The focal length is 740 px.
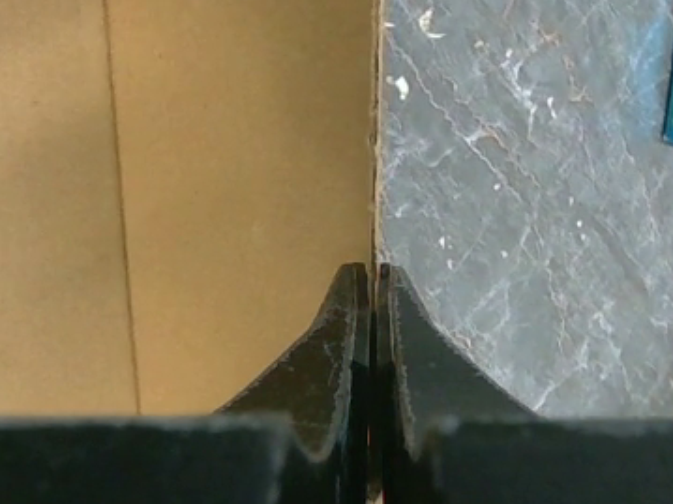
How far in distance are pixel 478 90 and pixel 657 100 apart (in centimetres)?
10.9

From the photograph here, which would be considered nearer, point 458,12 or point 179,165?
point 179,165

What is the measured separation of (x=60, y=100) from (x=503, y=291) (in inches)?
7.52

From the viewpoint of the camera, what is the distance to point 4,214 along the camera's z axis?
205mm

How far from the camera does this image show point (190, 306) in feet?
0.719

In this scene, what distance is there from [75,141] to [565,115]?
19.5 cm

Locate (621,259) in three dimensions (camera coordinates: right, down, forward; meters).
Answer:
(0.137, 0.004, 0.344)

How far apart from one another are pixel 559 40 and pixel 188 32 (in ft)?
0.534

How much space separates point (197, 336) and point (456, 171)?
119 millimetres

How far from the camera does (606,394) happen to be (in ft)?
1.201

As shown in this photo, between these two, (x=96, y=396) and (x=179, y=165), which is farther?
(x=96, y=396)

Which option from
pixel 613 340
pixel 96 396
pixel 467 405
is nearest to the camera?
pixel 467 405

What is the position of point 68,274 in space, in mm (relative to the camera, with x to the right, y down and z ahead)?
(-77, 6, 218)

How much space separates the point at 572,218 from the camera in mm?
320

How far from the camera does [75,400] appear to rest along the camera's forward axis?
0.751 ft

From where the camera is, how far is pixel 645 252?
35.2cm

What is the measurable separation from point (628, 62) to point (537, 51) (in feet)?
0.188

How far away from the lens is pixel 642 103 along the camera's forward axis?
32.3 centimetres

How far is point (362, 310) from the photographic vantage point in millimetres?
119

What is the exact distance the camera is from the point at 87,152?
0.689 feet

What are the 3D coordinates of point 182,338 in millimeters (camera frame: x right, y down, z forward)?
(-45, 25, 224)

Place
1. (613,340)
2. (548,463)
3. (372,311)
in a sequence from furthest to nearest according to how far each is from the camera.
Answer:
1. (613,340)
2. (372,311)
3. (548,463)
